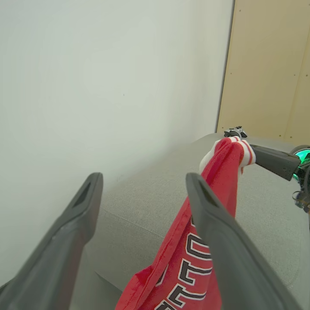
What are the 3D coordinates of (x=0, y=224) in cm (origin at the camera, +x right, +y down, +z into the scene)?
(-47.1, 21.2, 59.5)

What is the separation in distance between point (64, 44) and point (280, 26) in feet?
6.21

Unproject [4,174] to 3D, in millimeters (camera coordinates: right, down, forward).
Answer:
(-442, 56, 586)

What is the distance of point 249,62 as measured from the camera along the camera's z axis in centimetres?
194.7

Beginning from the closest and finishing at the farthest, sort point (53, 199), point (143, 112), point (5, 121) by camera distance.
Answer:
1. point (5, 121)
2. point (53, 199)
3. point (143, 112)

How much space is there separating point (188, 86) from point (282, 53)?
1004 mm

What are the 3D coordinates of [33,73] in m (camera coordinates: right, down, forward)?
(-0.360, -0.240, 0.605)

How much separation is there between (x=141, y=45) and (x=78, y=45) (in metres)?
0.36

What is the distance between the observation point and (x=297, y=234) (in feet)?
1.60

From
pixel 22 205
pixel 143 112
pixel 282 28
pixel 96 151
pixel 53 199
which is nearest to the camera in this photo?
pixel 22 205

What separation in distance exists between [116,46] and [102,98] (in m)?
0.22

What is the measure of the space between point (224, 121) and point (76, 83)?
171.9 centimetres

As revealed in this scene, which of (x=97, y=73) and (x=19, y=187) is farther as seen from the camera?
(x=97, y=73)

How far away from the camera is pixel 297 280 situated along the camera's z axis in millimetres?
383

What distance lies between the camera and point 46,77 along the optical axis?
0.64m

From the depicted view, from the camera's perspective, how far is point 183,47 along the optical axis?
133.5 centimetres

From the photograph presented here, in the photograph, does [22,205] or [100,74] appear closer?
[22,205]

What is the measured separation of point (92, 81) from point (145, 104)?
367 millimetres

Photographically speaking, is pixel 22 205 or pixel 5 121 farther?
pixel 22 205

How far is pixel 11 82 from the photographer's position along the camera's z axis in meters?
0.56

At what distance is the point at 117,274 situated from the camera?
21.30 inches

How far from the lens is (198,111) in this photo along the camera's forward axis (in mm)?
1730

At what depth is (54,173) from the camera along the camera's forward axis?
726 mm
